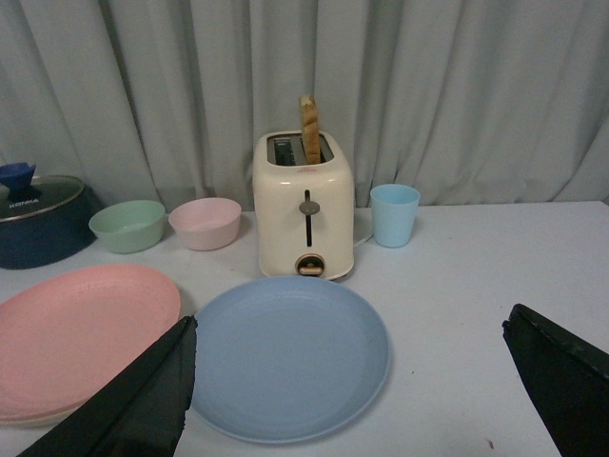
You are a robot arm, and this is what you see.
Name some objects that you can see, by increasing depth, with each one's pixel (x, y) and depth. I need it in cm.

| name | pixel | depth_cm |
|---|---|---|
| blue plate | [291, 359] | 41.8 |
| cream toaster | [304, 212] | 45.4 |
| pink plate | [65, 337] | 45.5 |
| bread stick | [309, 122] | 50.7 |
| light blue cup | [394, 207] | 57.1 |
| dark blue pot | [46, 222] | 57.4 |
| gray curtain | [170, 102] | 60.0 |
| pink bowl | [204, 224] | 68.4 |
| green bowl | [127, 227] | 68.4 |

